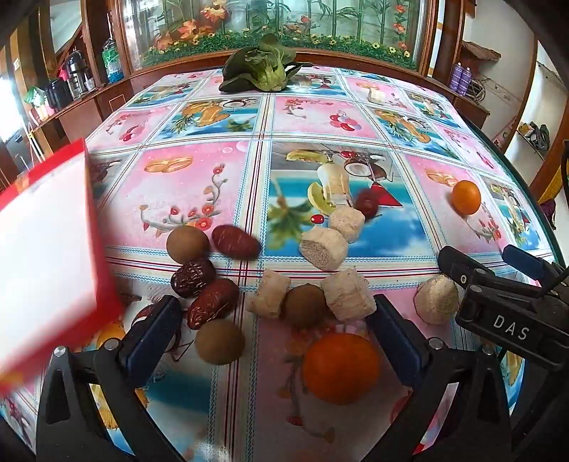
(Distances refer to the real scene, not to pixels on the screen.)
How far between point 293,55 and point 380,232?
0.33 meters

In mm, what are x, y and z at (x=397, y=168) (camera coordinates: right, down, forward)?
(122, -63, 185)

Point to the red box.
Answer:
(46, 256)

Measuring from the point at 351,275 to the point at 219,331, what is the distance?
6.6 centimetres

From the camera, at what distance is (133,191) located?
168 millimetres

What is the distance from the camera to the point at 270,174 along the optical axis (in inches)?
6.90

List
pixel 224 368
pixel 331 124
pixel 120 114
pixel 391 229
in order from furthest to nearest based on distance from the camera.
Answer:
pixel 120 114 → pixel 331 124 → pixel 391 229 → pixel 224 368

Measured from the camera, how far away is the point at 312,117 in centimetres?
24.5

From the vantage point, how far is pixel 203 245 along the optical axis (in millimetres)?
120

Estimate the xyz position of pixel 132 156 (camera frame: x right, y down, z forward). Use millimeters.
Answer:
(-164, -89, 203)

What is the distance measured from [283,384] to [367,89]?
48.6 cm

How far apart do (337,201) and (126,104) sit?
0.45m

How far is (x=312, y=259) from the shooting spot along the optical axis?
0.406ft

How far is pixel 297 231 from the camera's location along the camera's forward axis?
141 millimetres

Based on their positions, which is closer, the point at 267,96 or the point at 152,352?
the point at 152,352

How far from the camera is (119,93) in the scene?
86.8 cm

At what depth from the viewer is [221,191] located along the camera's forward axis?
6.47 inches

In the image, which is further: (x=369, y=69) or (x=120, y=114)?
(x=369, y=69)
